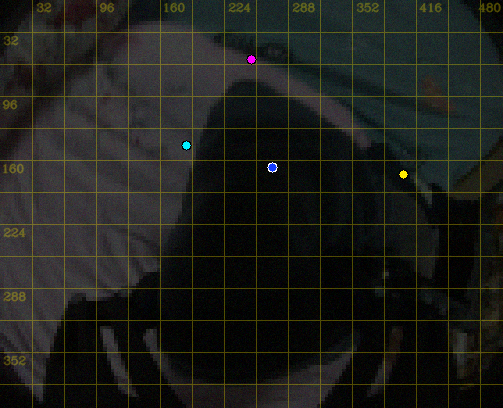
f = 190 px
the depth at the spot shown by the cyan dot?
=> From where the picture was taken, the spot shown by the cyan dot is about 0.188 m away.
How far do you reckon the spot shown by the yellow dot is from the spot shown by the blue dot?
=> A string stretched from the spot shown by the yellow dot to the spot shown by the blue dot would measure 0.359 m.
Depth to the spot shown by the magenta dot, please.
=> The camera is separated from the spot shown by the magenta dot by 0.277 m.
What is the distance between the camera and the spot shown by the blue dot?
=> The distance between the lens and the spot shown by the blue dot is 0.079 m.
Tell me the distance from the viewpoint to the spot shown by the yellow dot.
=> Judging by eye, the spot shown by the yellow dot is 0.291 m from the camera.
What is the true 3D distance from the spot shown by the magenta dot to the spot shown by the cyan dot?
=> Straight-line distance, the spot shown by the magenta dot to the spot shown by the cyan dot: 0.223 m.
